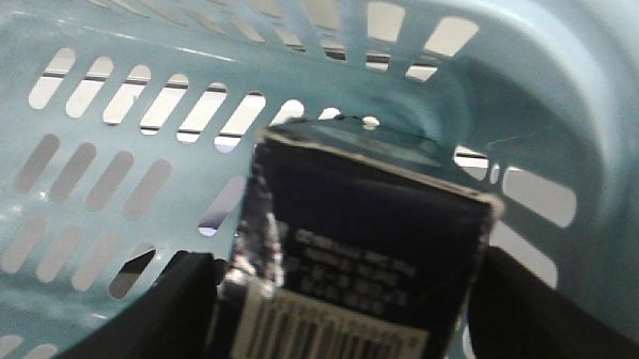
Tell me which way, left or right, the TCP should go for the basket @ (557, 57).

right

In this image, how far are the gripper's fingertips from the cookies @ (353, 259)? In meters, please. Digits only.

0.036

